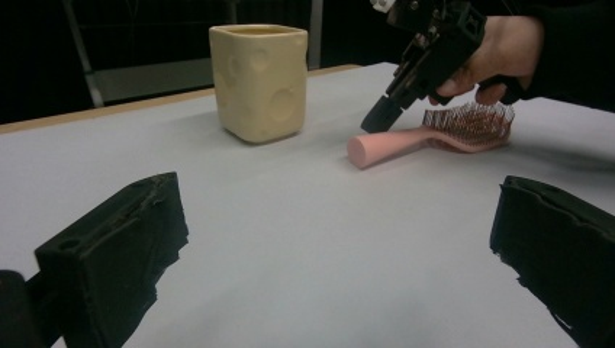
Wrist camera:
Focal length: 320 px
| width of the cup at (x=257, y=80) in scene (metres) | 0.095 |
| lens-to-brush at (x=437, y=134) distance (metres) | 0.340 |
| 3D distance between the cup at (x=257, y=80) and the brush at (x=437, y=134) (metres) | 0.199 |
